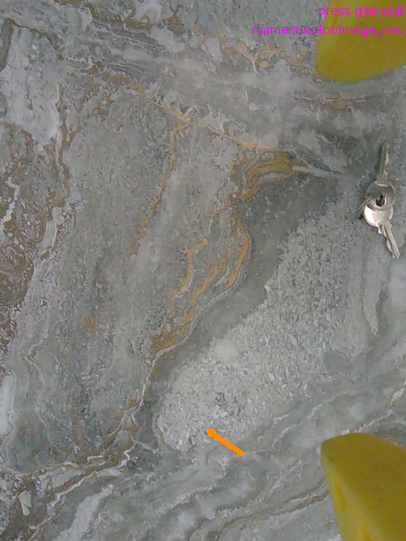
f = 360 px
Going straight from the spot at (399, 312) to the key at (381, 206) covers 0.052m.
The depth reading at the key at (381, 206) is 0.166m.
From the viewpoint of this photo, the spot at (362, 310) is 0.175m away.
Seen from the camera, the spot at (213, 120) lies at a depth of 0.168m.
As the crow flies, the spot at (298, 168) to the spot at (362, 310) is 0.075m.
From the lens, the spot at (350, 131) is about 0.162m away.
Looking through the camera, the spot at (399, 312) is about 0.173m away.
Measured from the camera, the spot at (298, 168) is 0.168m away.
